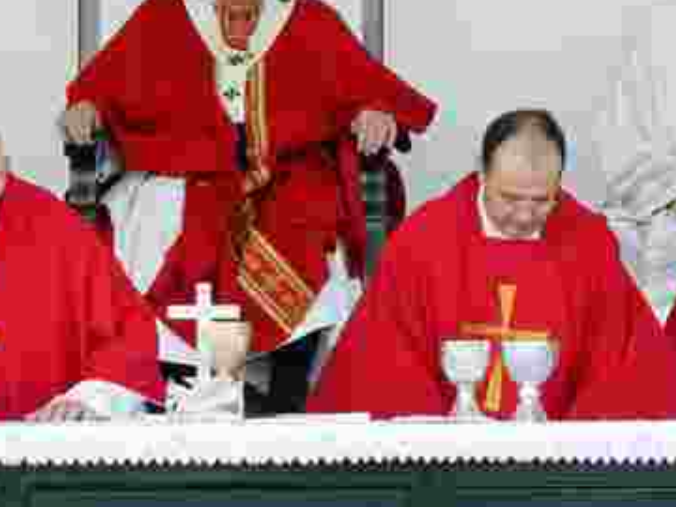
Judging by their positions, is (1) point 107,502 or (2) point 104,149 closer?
(1) point 107,502

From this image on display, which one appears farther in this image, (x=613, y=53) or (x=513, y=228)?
(x=613, y=53)

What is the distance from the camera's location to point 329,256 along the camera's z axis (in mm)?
18922

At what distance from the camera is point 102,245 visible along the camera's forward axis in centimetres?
1623

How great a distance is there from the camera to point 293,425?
13.6 meters

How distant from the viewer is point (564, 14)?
21.2 metres

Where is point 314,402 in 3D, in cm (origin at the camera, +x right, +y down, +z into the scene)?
(-6, 35, 1681)

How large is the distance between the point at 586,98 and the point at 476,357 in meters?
6.64

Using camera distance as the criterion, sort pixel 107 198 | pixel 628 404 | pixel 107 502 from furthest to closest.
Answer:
pixel 107 198 > pixel 628 404 > pixel 107 502

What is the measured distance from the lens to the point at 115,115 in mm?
19232

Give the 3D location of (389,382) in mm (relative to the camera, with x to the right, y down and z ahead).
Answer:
(119, 297, 16501)

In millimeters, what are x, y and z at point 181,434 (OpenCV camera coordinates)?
(-297, 344, 13546)

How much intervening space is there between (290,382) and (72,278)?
302cm

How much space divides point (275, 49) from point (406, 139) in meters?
0.71

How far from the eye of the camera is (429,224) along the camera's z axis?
55.6 feet

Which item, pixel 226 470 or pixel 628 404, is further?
pixel 628 404

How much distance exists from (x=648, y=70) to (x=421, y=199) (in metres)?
1.46

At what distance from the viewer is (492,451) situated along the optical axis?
1357 centimetres

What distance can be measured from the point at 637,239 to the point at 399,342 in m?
2.87

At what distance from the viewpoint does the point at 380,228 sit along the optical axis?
18.5 m

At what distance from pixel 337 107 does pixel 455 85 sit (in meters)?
2.08

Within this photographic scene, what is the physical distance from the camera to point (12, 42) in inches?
832

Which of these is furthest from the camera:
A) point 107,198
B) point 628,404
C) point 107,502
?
point 107,198
